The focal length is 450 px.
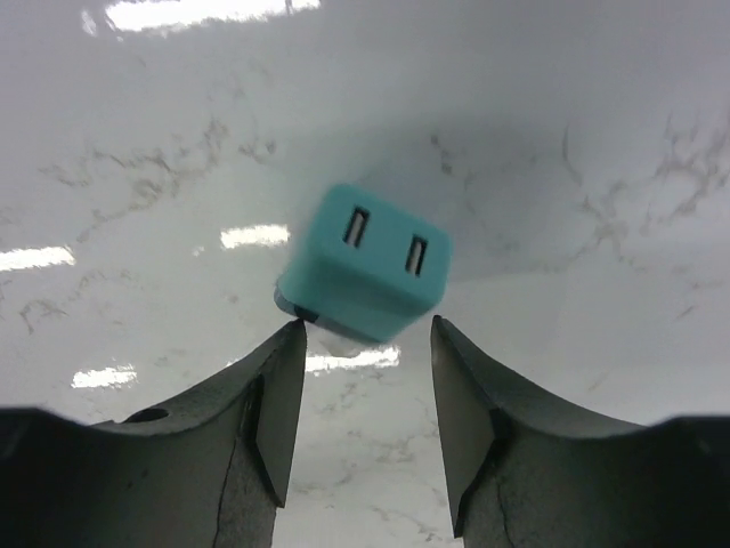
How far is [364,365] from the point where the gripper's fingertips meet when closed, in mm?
42

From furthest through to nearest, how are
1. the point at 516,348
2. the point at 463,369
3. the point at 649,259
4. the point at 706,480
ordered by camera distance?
the point at 516,348
the point at 649,259
the point at 463,369
the point at 706,480

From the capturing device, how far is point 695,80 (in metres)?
0.131

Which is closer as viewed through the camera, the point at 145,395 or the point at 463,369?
the point at 463,369

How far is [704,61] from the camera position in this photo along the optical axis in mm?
129

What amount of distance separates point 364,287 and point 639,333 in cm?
12.7

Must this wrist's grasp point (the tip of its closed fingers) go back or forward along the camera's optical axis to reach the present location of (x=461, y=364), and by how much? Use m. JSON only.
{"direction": "back", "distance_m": 0.048}

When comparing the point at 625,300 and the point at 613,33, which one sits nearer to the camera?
the point at 613,33

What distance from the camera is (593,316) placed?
0.174 metres

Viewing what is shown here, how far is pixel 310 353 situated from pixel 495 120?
0.111m

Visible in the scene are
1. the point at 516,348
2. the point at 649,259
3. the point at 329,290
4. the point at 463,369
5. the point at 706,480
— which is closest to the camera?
the point at 706,480

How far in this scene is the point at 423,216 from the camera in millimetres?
153

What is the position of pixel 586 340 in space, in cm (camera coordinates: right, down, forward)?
(8.7, 2.6, 18.0)

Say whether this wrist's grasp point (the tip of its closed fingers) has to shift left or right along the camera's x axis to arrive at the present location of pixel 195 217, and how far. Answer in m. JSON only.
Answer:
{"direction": "left", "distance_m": 0.059}

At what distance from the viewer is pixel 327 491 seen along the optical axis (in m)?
0.229

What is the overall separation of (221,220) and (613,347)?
161 millimetres

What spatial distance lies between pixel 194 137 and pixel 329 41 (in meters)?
0.051

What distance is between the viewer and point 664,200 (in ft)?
0.493

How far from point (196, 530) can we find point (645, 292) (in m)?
0.170

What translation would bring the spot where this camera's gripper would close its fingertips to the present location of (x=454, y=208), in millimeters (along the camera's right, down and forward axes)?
(30, -41, 2)

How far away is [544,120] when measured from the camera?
0.137 m

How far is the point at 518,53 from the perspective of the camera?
5.02 inches

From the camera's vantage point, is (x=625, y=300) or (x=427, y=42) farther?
(x=625, y=300)

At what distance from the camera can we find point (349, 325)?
0.447ft

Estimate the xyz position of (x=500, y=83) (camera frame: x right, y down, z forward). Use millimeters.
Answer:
(38, -57, 132)

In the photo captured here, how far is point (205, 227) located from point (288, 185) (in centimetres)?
3.4

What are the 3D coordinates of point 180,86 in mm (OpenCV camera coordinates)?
(-57, -56, 131)
